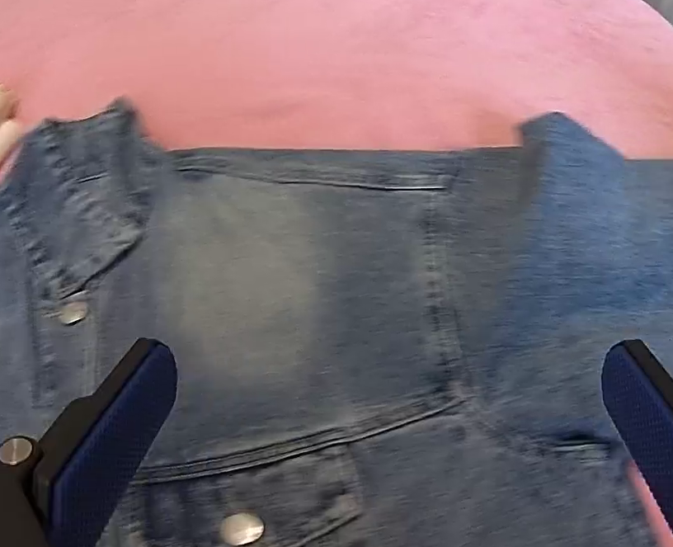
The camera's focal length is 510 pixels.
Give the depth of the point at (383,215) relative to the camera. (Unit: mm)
336mm
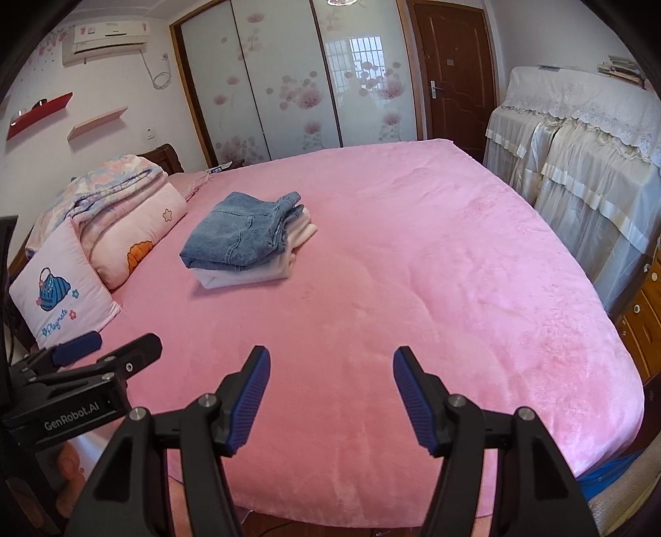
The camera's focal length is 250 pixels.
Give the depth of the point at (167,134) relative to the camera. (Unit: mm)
1587mm
